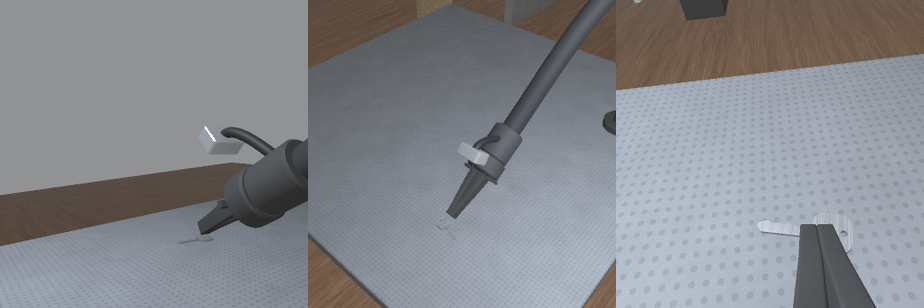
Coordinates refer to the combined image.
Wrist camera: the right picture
How much reach is still needed along the approach axis to get level with the key? 2.9 cm
lateral offset of the key from the gripper fingers? 0.6 cm to the right
